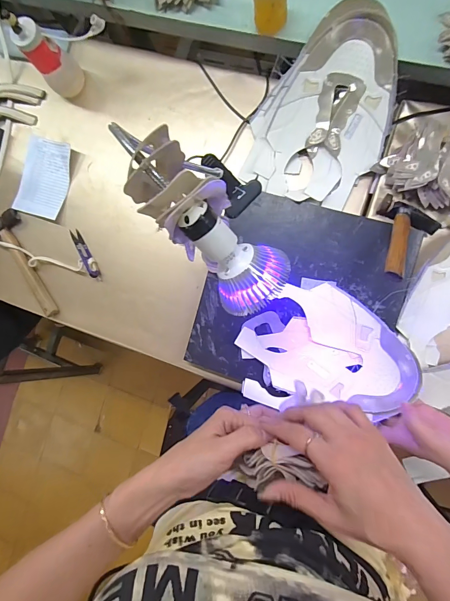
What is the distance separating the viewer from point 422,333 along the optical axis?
51.7 cm

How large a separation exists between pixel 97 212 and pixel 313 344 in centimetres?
45.8

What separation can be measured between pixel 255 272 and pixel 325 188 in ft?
0.920

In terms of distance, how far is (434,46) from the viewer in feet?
1.640

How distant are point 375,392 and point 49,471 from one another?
4.780 feet

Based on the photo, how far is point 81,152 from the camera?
24.88 inches

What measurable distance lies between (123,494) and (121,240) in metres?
0.445

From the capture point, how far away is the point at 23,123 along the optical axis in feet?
2.143

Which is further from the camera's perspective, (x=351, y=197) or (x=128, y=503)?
(x=351, y=197)

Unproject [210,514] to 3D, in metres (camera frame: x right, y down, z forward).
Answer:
(-0.015, 0.221, 0.346)

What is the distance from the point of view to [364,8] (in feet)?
1.545

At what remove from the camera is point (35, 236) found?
2.097 feet

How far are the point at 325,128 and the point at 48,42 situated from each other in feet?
1.526

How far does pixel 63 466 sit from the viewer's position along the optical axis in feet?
4.651

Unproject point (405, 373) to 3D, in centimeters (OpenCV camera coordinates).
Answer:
(25.7, 10.4, 47.8)

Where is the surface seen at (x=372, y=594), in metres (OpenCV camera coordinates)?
(0.140, 0.279, 0.319)

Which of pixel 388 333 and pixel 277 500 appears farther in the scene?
pixel 388 333

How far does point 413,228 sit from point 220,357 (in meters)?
0.370

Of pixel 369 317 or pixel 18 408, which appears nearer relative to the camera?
pixel 369 317

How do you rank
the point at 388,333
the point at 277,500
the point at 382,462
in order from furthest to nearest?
the point at 388,333
the point at 277,500
the point at 382,462

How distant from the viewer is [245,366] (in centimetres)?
55.5

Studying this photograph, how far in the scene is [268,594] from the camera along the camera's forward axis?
0.676 ft

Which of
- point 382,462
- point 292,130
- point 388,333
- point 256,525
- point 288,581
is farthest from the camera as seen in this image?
point 292,130
